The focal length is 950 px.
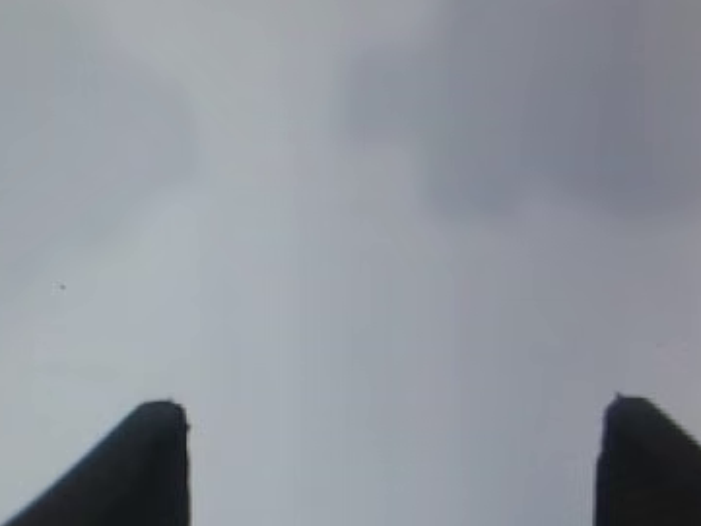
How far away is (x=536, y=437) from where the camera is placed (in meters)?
0.261

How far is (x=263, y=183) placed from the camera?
0.251m

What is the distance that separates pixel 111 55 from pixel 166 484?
0.164 meters

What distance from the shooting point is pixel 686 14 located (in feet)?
0.828

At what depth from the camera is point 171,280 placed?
25.2 centimetres

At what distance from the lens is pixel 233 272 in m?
0.253

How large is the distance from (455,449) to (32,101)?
144mm

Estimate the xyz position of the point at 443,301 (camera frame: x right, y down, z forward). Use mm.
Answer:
(25, 10, 256)

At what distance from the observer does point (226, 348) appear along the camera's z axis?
0.255 m

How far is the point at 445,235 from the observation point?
0.255 metres

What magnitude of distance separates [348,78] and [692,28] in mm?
94

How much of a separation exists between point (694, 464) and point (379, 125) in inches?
6.49

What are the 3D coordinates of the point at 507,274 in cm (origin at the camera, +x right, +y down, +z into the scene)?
(4.2, 0.3, 25.7)

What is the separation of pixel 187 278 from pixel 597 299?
0.110 m

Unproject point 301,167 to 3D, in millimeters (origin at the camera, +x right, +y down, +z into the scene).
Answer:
(-13, -25, 251)

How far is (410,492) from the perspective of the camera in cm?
26.1

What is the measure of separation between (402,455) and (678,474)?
167 millimetres

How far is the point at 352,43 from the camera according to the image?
0.249 metres
